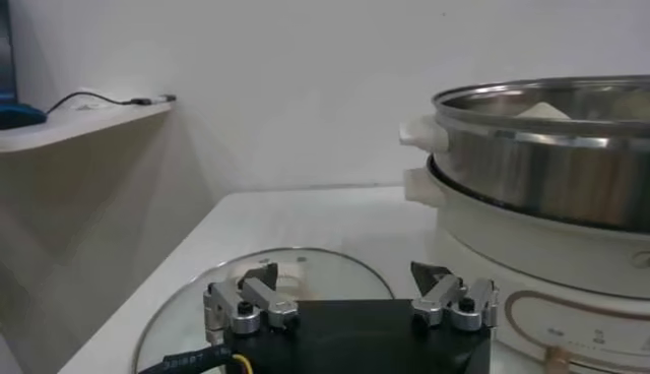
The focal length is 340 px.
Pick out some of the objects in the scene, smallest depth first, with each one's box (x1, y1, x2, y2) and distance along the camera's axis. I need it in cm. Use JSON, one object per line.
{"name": "stainless steel steamer", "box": [420, 76, 650, 233], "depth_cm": 22.1}
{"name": "white electric cooker", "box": [405, 158, 650, 373], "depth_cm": 25.4}
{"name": "glass pot lid", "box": [133, 248, 394, 373], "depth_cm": 35.8}
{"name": "blue object", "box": [0, 104, 48, 130], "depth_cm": 46.4}
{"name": "white shelf", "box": [0, 103, 172, 153], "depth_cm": 46.6}

